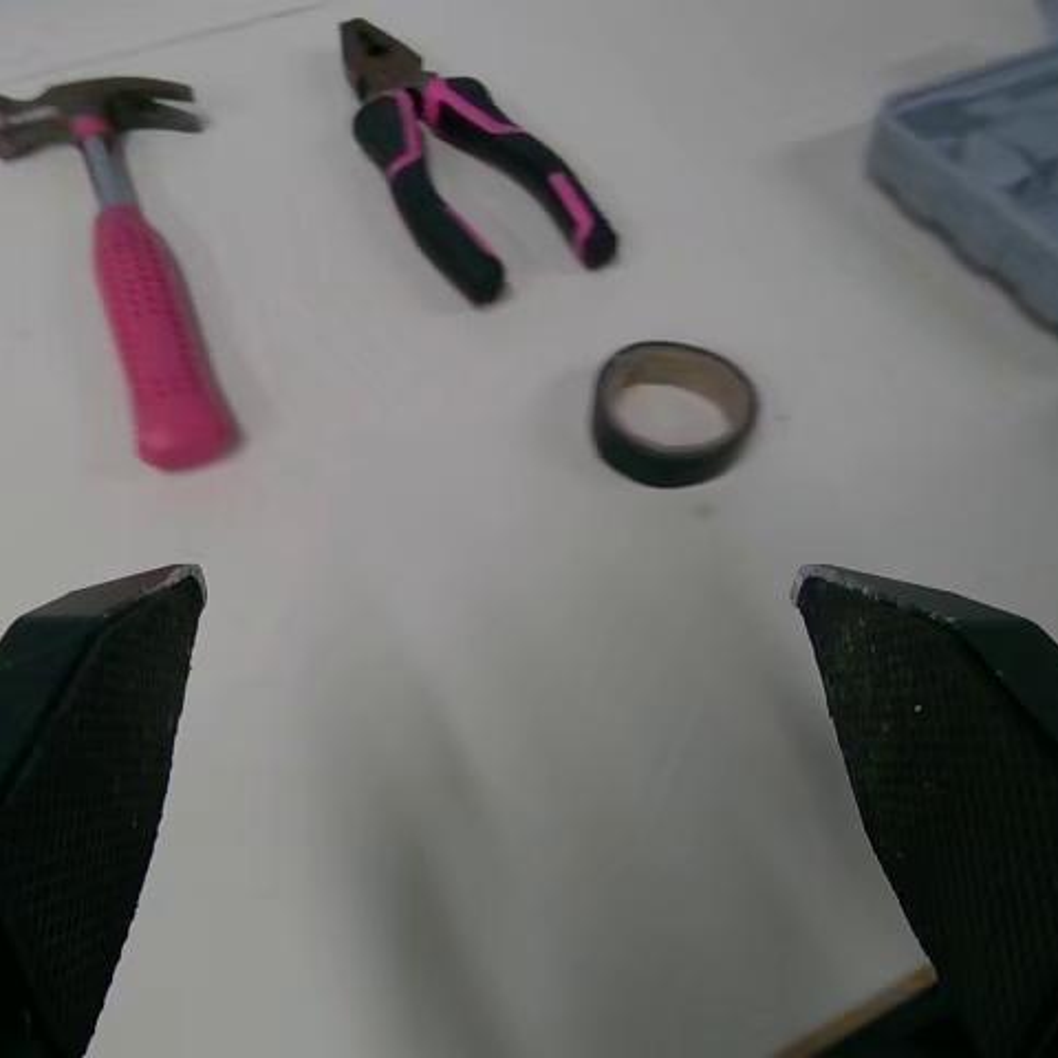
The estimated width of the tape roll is 4.0 cm.
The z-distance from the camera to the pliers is 29.7 cm.
